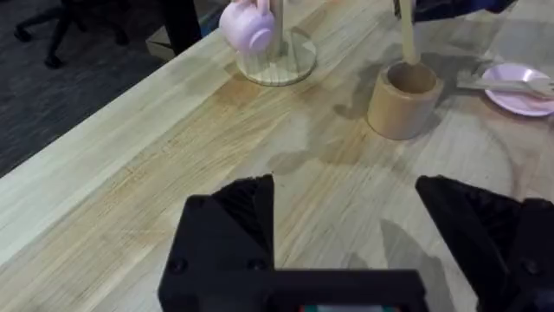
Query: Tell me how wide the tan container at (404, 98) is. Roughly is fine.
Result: Just about 57 millimetres.
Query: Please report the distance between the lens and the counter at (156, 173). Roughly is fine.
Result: Its depth is about 308 millimetres.
